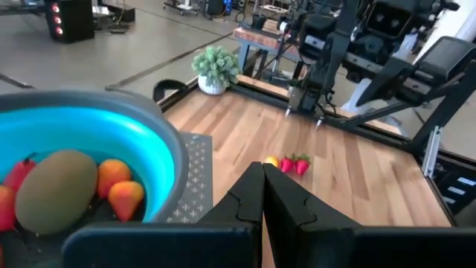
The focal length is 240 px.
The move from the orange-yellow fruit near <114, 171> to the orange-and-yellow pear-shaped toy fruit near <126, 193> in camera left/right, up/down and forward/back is 19 millimeters to the right, 17 millimeters down and 15 millimeters back.
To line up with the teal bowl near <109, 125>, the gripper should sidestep left.
